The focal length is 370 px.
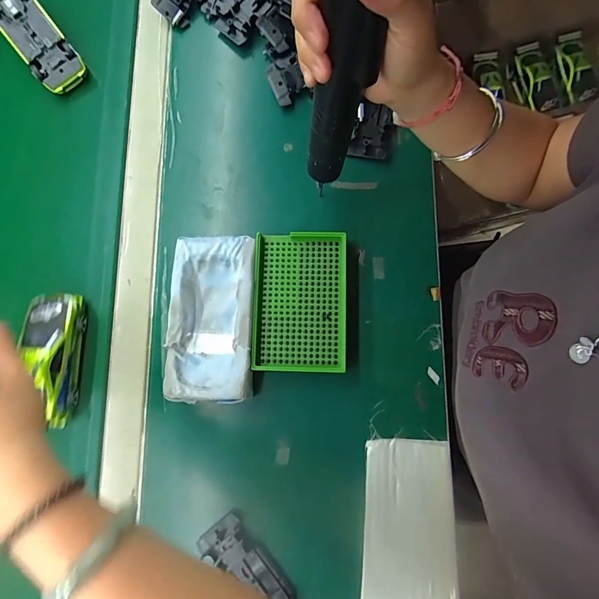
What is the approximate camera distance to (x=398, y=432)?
1.167 feet

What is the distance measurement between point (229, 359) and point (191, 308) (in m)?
0.07

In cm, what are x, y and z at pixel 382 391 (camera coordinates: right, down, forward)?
(8.3, 9.1, 36.6)

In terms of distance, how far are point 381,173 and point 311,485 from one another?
1.117 feet

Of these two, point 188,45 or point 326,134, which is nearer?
point 326,134

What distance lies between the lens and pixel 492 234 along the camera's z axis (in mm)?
618

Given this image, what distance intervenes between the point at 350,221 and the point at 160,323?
0.751 feet

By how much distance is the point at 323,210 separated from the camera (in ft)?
1.31

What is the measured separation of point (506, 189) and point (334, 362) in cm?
24.0

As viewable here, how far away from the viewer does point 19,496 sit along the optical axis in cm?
21.3

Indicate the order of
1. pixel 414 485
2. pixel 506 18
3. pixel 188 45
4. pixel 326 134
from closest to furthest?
pixel 326 134 → pixel 414 485 → pixel 188 45 → pixel 506 18

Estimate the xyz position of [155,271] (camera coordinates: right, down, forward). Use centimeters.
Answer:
(-15.7, -3.0, 40.3)

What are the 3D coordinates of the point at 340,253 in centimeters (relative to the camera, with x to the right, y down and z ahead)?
(4.2, -4.7, 37.6)

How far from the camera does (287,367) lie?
1.177 ft

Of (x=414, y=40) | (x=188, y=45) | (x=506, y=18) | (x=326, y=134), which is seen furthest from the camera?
(x=506, y=18)

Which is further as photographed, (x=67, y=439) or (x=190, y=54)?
(x=190, y=54)

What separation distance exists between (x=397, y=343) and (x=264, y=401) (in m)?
0.16

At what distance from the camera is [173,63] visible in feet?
1.43

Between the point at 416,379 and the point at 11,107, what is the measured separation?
590 millimetres

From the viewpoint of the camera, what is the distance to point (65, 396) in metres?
0.37

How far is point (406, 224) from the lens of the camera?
38.2 cm

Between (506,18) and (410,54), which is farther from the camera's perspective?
(506,18)

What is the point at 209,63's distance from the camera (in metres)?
0.43
